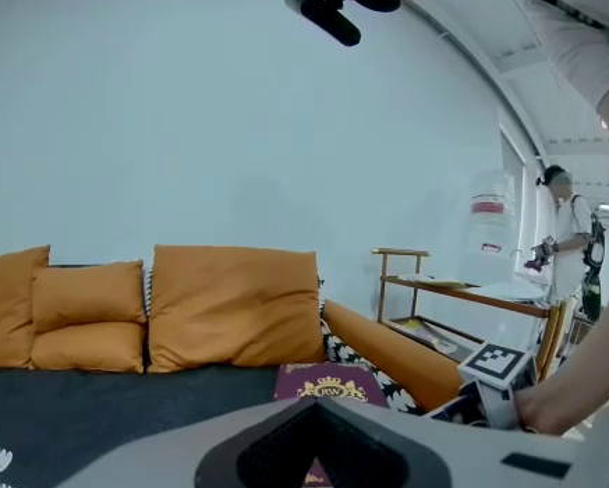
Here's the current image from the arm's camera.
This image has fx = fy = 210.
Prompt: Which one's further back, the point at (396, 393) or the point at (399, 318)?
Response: point at (399, 318)

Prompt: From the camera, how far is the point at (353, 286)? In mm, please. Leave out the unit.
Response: 988

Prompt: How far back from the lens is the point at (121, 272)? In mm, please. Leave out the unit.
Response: 532

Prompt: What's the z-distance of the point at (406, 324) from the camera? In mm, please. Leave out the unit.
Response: 880

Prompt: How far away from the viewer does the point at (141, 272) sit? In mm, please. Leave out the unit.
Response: 580

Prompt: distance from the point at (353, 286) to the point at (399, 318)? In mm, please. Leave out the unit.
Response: 295

